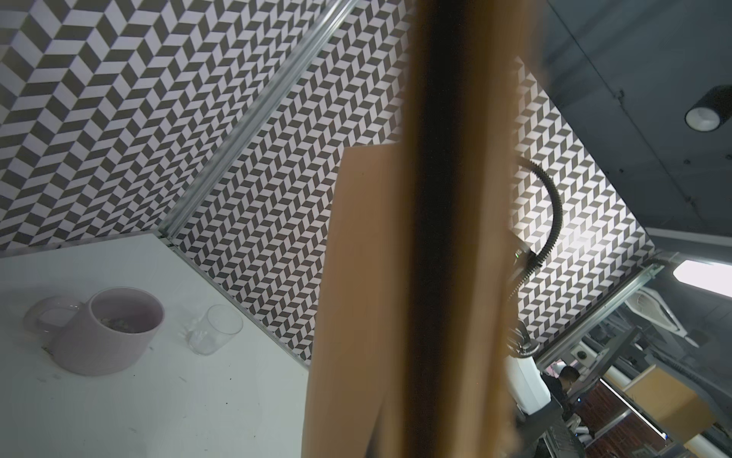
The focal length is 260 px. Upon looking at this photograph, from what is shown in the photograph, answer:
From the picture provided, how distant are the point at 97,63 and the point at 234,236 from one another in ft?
1.35

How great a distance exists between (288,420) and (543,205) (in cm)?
79.8

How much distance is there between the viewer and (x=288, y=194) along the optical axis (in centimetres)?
67.3

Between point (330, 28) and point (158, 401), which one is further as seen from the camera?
point (330, 28)

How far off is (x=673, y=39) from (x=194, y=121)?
2.87 metres

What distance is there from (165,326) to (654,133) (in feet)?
11.05

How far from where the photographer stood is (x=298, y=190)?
0.67m

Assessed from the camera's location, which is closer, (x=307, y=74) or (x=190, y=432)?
(x=190, y=432)

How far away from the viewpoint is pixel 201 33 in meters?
0.40

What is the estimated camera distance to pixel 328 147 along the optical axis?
2.143 ft

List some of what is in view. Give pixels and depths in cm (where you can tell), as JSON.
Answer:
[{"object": "bag", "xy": [396, 278]}, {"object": "pale mug", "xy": [111, 333], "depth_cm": 36.2}, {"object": "clear glass", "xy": [216, 329]}]

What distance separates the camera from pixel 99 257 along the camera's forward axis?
49.3cm

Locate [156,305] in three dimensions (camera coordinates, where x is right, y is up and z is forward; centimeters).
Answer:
(-39.4, -9.4, 43.2)

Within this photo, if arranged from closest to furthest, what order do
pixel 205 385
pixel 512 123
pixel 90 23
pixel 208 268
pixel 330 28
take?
1. pixel 512 123
2. pixel 90 23
3. pixel 205 385
4. pixel 330 28
5. pixel 208 268

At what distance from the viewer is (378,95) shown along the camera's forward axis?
2.076ft

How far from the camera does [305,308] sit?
733 millimetres

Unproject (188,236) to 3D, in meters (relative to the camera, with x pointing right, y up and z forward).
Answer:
(-0.539, 0.025, 0.688)

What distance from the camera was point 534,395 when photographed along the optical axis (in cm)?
36.5
